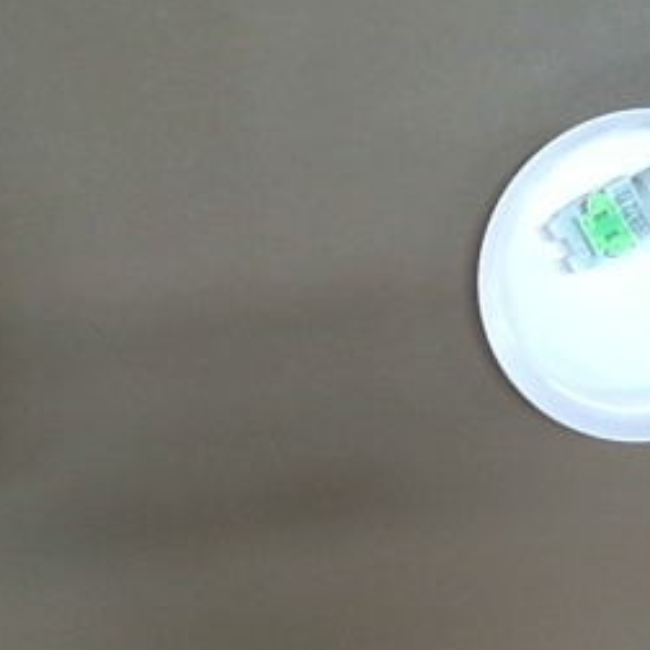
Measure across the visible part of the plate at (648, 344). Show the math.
Physical size ≈ 18.3 cm
Edge pixels: (643, 109), (643, 439)
Size in the image = 439 − 109 = 330 px
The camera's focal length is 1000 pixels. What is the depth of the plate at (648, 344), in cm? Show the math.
Depth = focal length × physical size ÷ size in the image = 1000 × 18.3 ÷ 330 = 55.5 cm
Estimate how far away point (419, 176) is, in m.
0.557
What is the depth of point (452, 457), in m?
0.602
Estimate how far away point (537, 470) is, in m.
0.603
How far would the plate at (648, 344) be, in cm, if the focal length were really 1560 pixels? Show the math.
Depth = focal length × physical size ÷ size in the image = 1560 × 18.3 ÷ 330 = 86.5 cm
